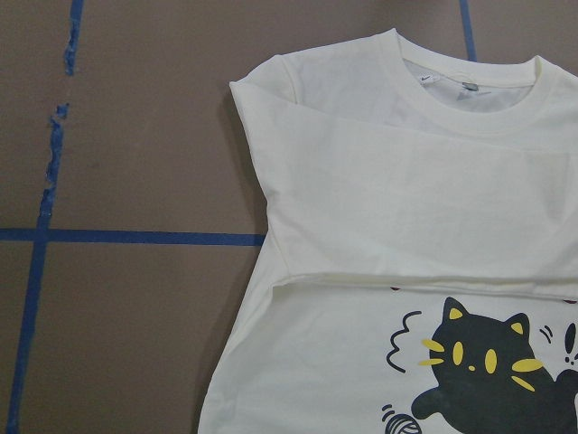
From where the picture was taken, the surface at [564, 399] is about 35.8 centimeters away.
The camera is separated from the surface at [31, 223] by 32.8 centimeters.
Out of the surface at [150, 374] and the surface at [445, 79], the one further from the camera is the surface at [445, 79].
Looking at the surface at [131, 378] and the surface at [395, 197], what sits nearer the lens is the surface at [131, 378].
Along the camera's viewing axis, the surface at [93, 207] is 33.9 centimeters out.
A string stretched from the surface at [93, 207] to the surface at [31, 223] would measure 4.7 centimeters.
